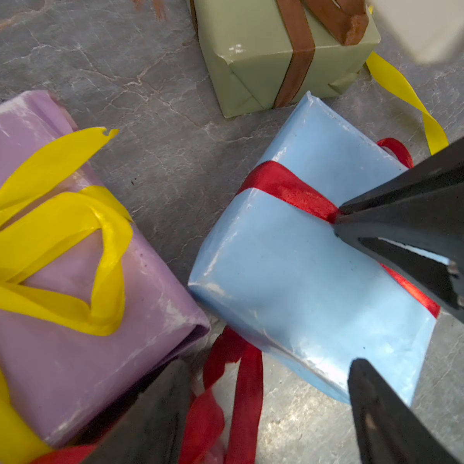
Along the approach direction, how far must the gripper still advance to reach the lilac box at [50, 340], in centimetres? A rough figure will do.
1 cm

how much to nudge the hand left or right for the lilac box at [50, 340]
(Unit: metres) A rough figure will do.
left by 0.08 m

